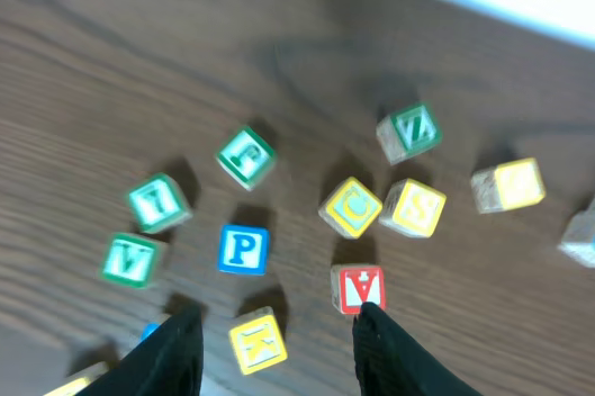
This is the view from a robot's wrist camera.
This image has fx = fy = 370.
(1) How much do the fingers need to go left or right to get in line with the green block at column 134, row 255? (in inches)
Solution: 3.6 in left
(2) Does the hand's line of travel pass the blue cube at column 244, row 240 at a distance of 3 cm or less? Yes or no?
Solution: no
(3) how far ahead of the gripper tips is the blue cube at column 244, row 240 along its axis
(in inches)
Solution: 5.1 in
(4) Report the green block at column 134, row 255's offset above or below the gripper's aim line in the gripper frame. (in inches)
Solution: 2.6 in down
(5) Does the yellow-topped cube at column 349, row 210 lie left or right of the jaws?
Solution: right
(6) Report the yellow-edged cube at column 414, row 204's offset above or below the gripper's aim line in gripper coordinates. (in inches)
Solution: 1.7 in down
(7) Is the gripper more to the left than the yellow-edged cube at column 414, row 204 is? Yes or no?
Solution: yes
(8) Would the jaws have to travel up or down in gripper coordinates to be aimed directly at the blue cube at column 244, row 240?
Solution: down
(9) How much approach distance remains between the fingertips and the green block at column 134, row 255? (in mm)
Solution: 122 mm
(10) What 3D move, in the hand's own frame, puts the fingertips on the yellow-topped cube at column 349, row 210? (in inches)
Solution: 1.9 in right, 1.8 in down and 5.7 in forward
